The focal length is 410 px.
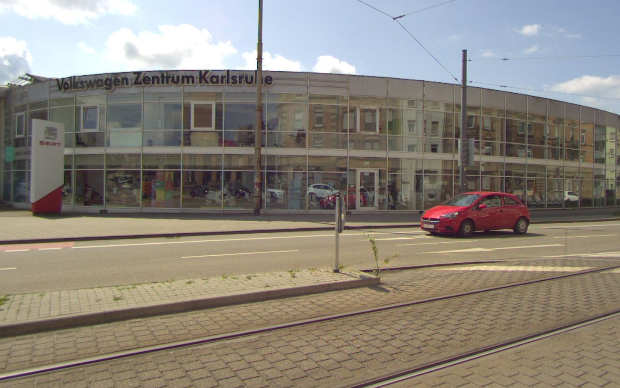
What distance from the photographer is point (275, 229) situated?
15178 millimetres

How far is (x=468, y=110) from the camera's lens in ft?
79.8

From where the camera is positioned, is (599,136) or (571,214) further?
(599,136)

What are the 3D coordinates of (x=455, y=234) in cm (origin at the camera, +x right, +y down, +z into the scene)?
(469, 125, 1360)

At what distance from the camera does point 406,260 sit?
27.8ft

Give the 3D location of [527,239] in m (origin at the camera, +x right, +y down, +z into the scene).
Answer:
(6.22, 1.24, 12.10)

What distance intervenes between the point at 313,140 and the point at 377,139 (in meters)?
3.60

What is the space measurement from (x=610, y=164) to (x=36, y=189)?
3972 cm

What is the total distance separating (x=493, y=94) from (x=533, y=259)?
18998 mm

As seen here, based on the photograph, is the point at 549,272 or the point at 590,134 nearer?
the point at 549,272

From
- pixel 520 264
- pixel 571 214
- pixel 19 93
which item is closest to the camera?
pixel 520 264

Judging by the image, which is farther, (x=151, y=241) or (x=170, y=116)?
(x=170, y=116)

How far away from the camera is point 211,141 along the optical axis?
20975 millimetres

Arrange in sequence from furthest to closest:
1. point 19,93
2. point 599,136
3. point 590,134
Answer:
1. point 590,134
2. point 599,136
3. point 19,93

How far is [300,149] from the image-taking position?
21340mm

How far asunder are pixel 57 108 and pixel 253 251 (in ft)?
65.7

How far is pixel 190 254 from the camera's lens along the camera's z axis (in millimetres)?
8961

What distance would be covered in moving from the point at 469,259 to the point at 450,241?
3.30m

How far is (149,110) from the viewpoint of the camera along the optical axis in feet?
70.8

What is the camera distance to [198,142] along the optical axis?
2100 centimetres

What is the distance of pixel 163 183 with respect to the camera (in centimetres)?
2224

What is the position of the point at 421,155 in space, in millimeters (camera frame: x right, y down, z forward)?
(6177, -2077, 23112)

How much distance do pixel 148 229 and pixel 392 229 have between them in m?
8.63
